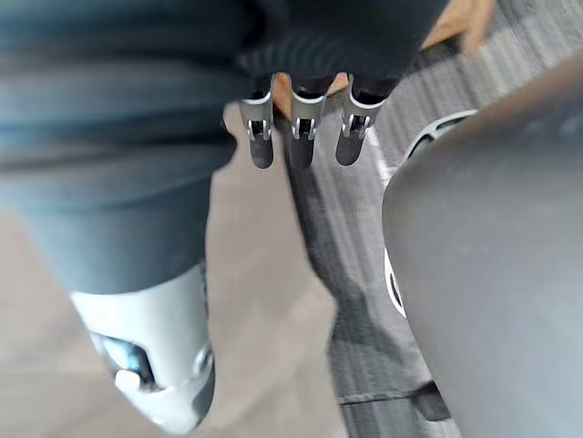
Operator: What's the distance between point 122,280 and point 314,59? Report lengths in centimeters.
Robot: 7.1 centimeters.
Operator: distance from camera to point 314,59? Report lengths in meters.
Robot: 0.064 meters.
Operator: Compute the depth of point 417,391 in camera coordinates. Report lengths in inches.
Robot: 21.0 inches.
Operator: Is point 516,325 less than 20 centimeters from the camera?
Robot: Yes.
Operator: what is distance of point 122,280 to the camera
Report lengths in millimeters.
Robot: 69 millimeters.
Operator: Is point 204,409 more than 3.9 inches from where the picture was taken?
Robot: Yes.
